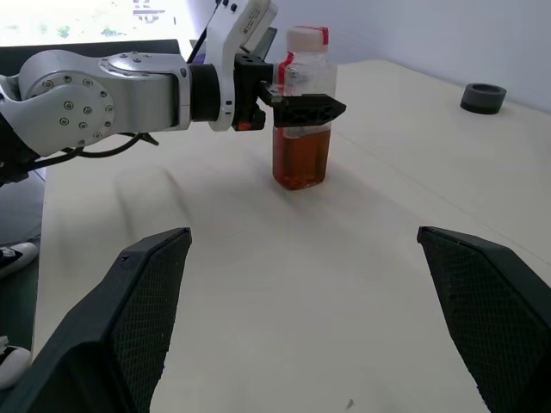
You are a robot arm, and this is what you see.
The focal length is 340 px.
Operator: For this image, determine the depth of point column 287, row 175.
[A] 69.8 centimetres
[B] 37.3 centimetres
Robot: B
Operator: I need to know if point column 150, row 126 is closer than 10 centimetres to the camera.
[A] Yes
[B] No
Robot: B
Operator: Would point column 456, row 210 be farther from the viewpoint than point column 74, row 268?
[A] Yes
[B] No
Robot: A
